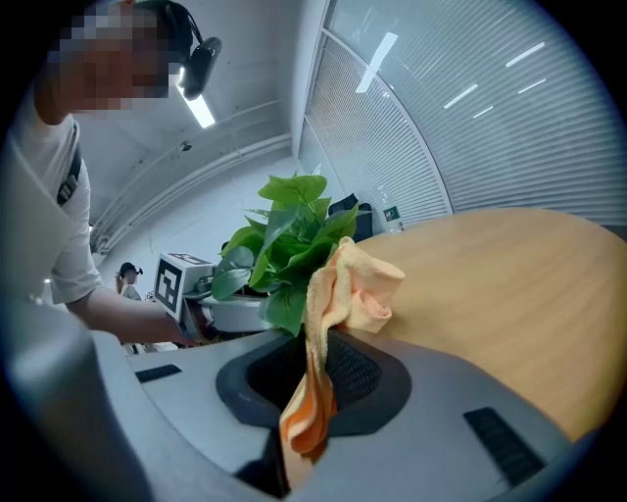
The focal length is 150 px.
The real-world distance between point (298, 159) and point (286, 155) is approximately 0.358 meters.
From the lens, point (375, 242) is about 0.632 meters away.
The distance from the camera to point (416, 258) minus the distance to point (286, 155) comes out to -2.413 meters.
